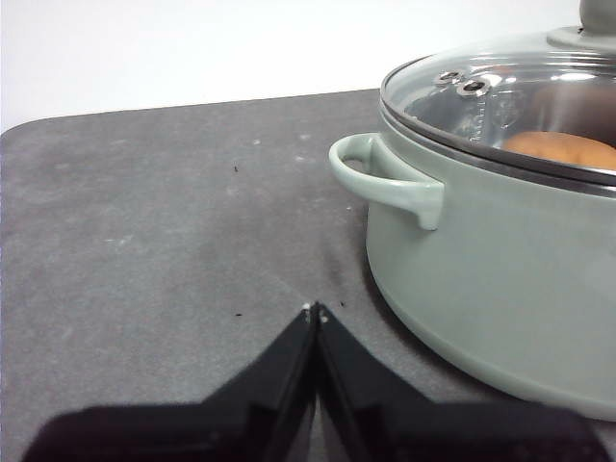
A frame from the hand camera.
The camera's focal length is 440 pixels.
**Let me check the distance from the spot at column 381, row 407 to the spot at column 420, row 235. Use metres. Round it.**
0.17 metres

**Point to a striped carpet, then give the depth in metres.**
I can't find the striped carpet in this picture.

